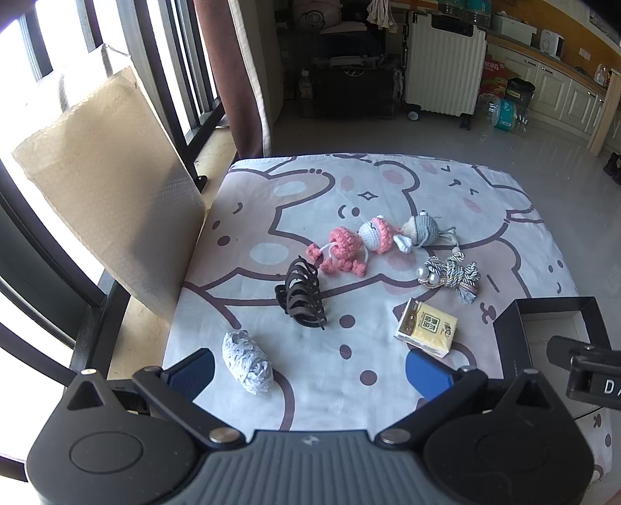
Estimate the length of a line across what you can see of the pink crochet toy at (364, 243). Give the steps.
Actual size ~ 12.2 cm
Opposite edges: (319, 267), (393, 229)
Size in the image = sqrt((393 - 319)**2 + (267 - 229)**2) = 83 px
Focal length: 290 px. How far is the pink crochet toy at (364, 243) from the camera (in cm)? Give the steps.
Depth = focal length * actual size / size in the image = 290 * 12.2 / 83 = 42.6 cm
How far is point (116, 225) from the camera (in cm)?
31.6
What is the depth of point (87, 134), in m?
0.25
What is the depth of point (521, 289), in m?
0.38
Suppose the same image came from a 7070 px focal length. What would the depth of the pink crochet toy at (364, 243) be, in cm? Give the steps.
Depth = focal length * actual size / size in the image = 7070 * 12.2 / 83 = 1039.2 cm
